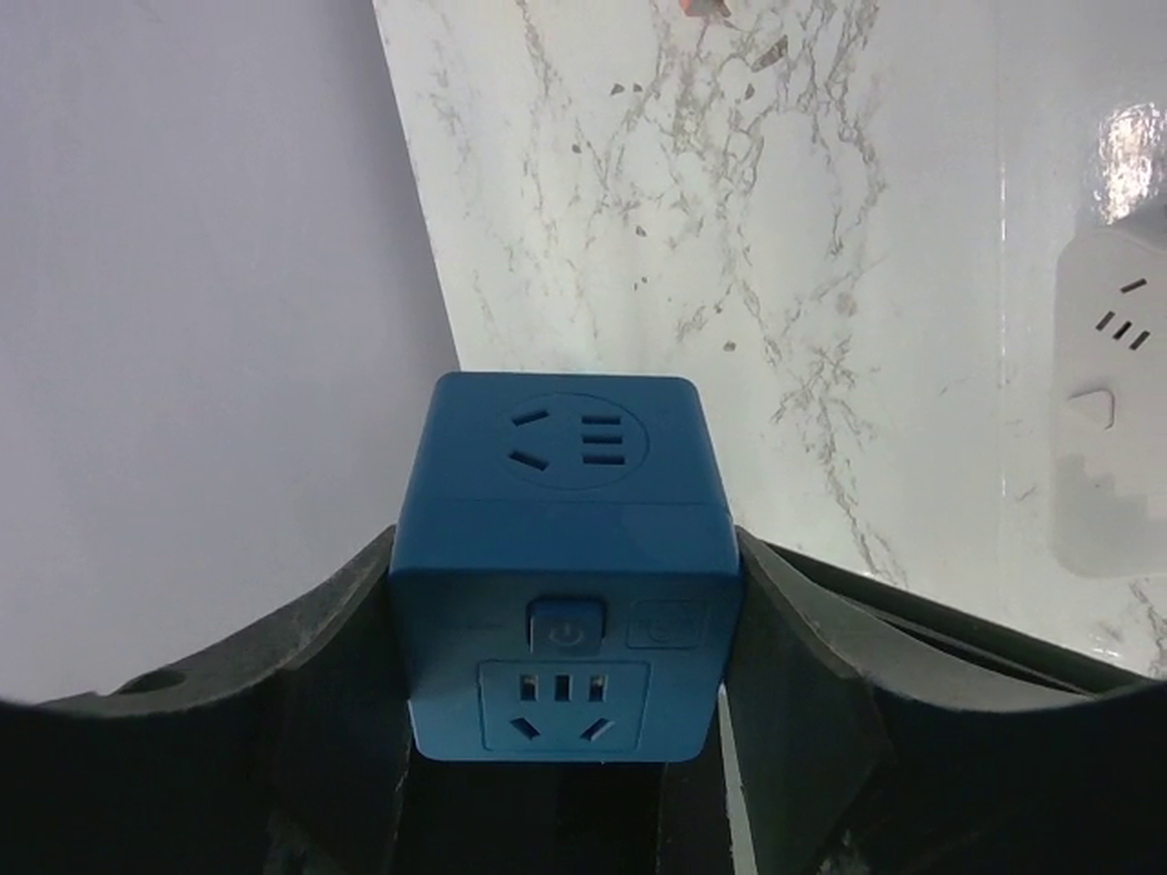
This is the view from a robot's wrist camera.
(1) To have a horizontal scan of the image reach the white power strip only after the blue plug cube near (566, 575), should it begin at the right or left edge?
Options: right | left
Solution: left
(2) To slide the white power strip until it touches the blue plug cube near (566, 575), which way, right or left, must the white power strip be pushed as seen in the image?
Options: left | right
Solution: left
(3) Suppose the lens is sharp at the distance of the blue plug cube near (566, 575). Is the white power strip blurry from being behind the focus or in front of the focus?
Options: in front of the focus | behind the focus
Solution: behind the focus
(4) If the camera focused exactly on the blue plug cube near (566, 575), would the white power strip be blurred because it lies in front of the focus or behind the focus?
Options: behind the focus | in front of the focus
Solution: behind the focus
